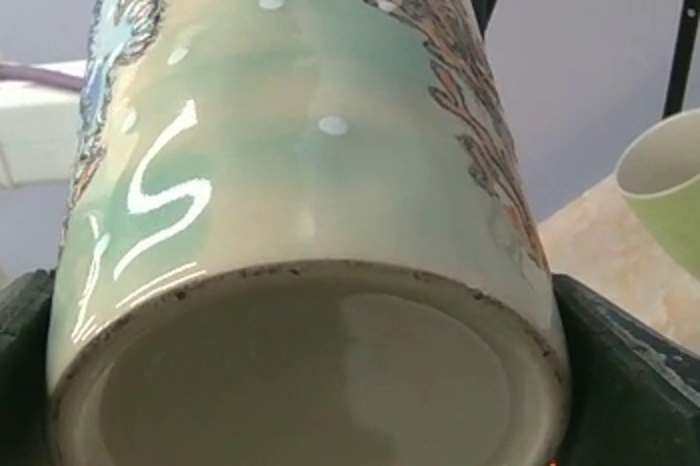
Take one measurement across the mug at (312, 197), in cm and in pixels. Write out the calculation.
Physical span ≈ 6.2 cm
Endpoints: (71, 197), (523, 197)
Apparent span = 523 - 71 = 452 px
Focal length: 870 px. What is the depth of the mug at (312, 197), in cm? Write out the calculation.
Distance from the camera = focal length * physical span / apparent span = 870 * 6.2 / 452 = 11.9 cm
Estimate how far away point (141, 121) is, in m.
0.117
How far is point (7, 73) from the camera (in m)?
0.436
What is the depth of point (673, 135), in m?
0.573
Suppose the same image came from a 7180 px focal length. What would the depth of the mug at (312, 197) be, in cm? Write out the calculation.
Distance from the camera = focal length * physical span / apparent span = 7180 * 6.2 / 452 = 98.5 cm
